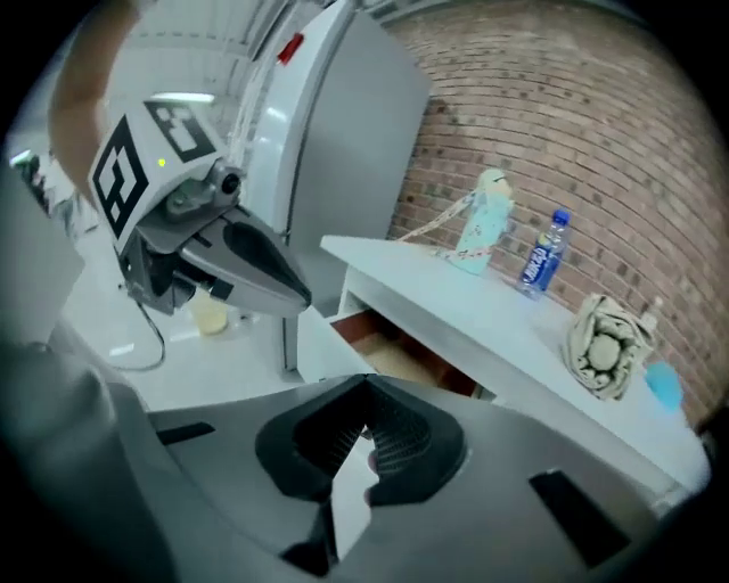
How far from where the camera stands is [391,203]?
2.411 feet

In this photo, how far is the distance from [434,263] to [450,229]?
0.469 metres

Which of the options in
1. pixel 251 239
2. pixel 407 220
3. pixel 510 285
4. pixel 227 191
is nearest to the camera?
pixel 227 191

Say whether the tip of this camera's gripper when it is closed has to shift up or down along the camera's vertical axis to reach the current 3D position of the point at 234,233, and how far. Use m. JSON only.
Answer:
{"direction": "up", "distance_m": 0.102}

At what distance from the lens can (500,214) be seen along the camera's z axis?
0.878 ft

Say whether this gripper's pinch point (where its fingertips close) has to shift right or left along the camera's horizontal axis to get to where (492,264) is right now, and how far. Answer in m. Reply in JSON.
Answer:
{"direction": "right", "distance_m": 0.502}

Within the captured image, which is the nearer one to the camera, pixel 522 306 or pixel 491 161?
pixel 522 306

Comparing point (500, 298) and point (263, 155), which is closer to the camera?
point (500, 298)

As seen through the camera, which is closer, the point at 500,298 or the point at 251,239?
the point at 251,239

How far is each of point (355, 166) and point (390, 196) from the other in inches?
9.24

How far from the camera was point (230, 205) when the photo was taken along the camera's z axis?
11.8 centimetres

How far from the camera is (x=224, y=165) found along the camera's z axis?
8.6cm

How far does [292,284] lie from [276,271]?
0.029 metres

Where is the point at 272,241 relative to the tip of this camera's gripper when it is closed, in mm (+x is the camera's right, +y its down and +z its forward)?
(-81, -100, 44)

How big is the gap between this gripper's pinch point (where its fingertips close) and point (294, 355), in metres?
0.749

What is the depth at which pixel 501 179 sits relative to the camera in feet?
0.818

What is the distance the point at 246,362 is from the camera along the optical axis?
2.446 feet

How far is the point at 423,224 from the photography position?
2.468 ft

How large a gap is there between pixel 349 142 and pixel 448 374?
74.2 cm

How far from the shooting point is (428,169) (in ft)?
2.204

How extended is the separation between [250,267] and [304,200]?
0.455m

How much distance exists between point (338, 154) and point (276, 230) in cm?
30.8

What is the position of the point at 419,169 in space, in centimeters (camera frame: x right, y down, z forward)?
(26.0, -58.1, 70.2)

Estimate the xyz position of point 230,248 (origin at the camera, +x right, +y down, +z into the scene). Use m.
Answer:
(-0.093, -0.029, 0.101)

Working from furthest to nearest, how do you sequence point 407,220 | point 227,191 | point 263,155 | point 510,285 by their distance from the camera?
point 407,220 > point 263,155 > point 510,285 > point 227,191

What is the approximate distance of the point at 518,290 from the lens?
0.325 meters

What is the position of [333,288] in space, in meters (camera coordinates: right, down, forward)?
(-0.141, -0.010, 0.750)
